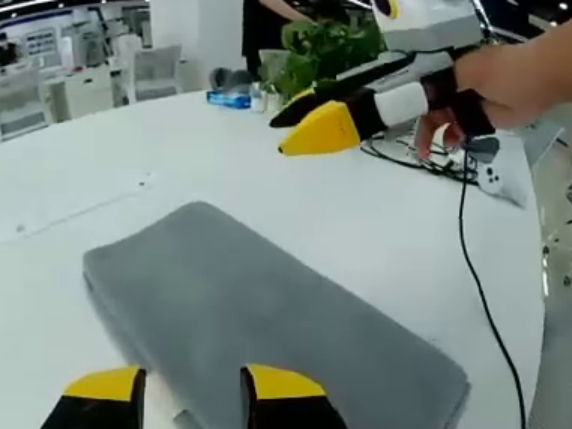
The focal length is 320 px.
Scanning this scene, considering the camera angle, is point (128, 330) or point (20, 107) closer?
point (128, 330)

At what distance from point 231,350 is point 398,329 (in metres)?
0.145

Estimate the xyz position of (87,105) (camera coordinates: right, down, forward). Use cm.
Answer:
(-157.0, -92.8, 213.1)

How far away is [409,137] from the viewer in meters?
0.835

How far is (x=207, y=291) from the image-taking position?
289 millimetres

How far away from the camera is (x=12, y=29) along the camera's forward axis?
3670mm

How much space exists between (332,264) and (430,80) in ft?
0.727

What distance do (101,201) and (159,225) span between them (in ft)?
0.402

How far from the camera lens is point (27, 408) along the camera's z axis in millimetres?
145

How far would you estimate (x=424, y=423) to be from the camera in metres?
0.172

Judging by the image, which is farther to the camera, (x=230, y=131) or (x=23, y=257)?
(x=230, y=131)

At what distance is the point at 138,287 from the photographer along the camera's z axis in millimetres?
279

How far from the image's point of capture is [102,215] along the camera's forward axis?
37.5 centimetres

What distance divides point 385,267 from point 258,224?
0.539 ft

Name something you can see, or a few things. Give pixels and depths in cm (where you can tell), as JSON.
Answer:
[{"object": "black cable", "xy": [482, 296]}, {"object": "blue box", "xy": [228, 98], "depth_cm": 91.7}, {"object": "grey towel", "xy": [263, 317], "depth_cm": 27.2}, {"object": "potted plant", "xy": [329, 51], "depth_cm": 65.7}]

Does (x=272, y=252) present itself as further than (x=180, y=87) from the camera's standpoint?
No

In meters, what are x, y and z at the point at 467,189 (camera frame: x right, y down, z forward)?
(0.388, -0.053, 0.589)

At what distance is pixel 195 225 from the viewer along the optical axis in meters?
0.379
